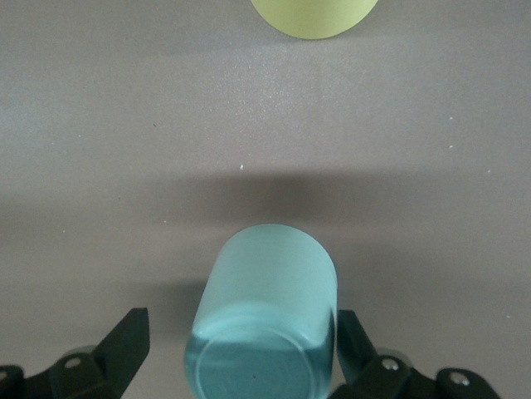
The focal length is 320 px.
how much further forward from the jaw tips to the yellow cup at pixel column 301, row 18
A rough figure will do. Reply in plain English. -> It's 1cm.
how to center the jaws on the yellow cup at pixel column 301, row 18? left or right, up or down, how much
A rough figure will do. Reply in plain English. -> 3cm to the right and 15cm up in the end effector's frame.
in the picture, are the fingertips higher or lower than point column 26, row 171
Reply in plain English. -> In the picture, the fingertips appear lower than point column 26, row 171.
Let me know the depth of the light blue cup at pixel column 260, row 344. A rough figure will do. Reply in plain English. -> Approximately 12cm.
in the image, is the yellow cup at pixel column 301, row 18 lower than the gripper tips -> No.
